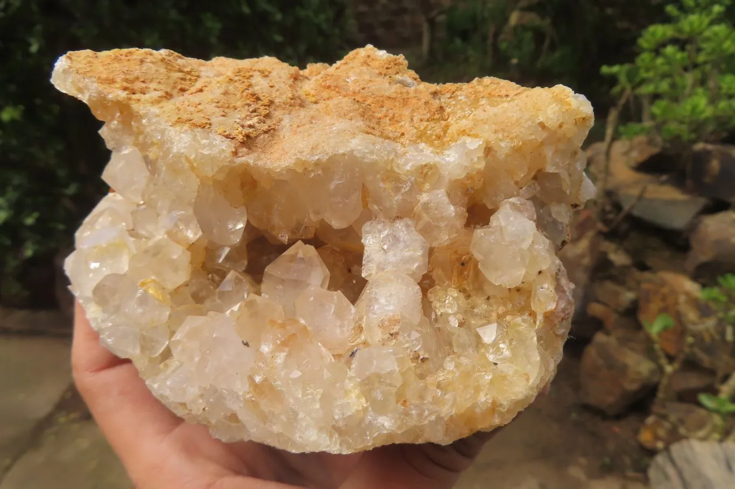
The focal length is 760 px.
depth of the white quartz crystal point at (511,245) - 8.5 in.
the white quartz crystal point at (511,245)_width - 0.9 in.
